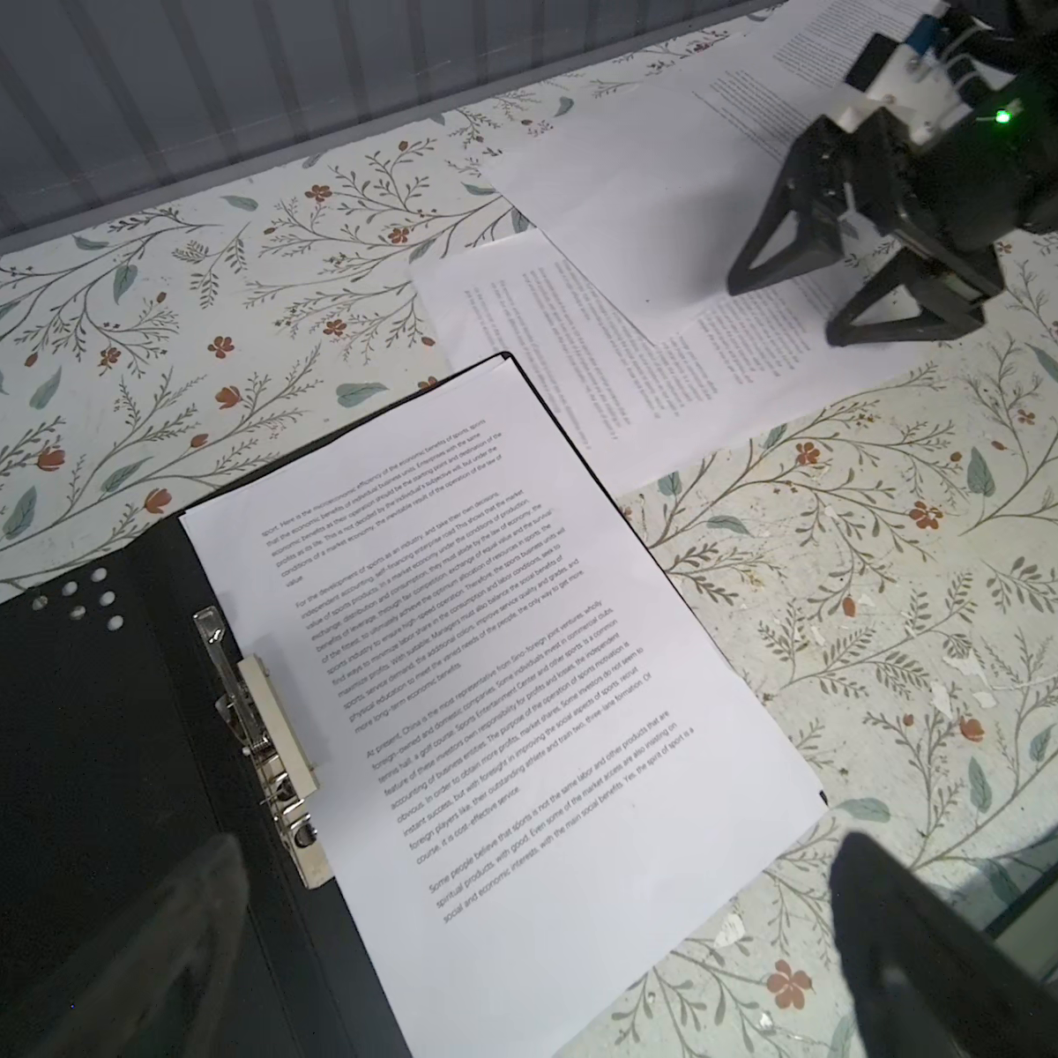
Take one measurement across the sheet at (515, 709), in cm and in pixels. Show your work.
Physical span: about 21.3 cm
Edges: (312, 811), (696, 619)
Span in pixels = sqrt((696 - 312)^2 + (811 - 619)^2) = 429 px
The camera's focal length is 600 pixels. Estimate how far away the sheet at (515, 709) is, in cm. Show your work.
Distance = focal length * physical span / span in pixels = 600 * 21.3 / 429 = 29.8 cm
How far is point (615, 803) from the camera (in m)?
0.29
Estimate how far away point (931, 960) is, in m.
0.07
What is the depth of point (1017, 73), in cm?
27.5
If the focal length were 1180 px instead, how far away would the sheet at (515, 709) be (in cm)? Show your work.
Distance = focal length * physical span / span in pixels = 1180 * 21.3 / 429 = 58.6 cm
